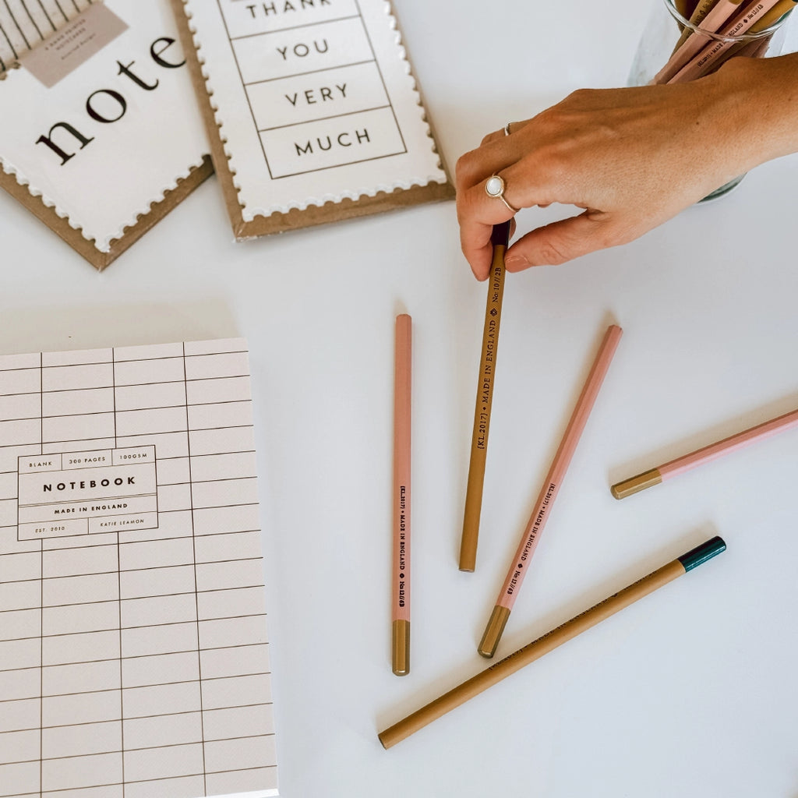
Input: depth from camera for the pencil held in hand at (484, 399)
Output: About 24.9 inches.
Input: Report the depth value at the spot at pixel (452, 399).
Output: About 25.4 inches.
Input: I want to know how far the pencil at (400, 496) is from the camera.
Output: About 24.3 inches.
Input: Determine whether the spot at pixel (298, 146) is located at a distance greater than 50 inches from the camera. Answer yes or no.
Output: No.
